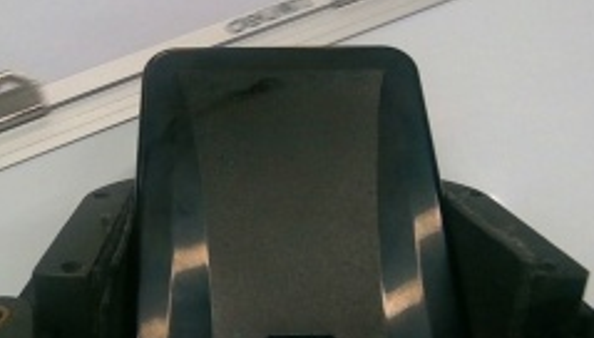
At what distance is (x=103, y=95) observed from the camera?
0.12m

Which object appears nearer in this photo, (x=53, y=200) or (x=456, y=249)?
(x=456, y=249)

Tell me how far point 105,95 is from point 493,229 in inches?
3.56

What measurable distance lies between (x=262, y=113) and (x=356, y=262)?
2.8cm

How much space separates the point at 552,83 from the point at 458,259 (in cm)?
8.2

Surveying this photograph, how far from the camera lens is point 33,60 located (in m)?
0.14

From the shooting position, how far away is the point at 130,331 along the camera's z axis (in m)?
0.07

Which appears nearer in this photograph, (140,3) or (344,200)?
(344,200)

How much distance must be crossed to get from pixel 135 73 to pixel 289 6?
1.71 inches

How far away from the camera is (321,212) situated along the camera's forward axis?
0.08 metres

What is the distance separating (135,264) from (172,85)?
30 millimetres

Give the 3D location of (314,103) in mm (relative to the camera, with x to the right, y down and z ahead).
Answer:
(2, -10, 89)

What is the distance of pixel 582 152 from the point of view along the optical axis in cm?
13.7

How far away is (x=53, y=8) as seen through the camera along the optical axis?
152 mm

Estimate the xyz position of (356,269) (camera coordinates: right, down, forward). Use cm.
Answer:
(0.8, 1.4, 7.7)

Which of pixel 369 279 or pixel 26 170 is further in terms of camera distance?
pixel 26 170

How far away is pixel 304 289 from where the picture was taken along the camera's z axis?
0.243 ft

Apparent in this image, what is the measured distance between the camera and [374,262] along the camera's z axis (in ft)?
0.26

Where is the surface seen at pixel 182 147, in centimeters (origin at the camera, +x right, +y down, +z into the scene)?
(-1.7, -0.3, 8.1)

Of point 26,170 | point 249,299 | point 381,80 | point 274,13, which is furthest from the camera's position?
point 274,13

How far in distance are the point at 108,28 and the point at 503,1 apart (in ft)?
0.35

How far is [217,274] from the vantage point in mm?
74

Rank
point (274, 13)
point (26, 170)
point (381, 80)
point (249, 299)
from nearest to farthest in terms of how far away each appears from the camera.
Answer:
point (249, 299)
point (381, 80)
point (26, 170)
point (274, 13)
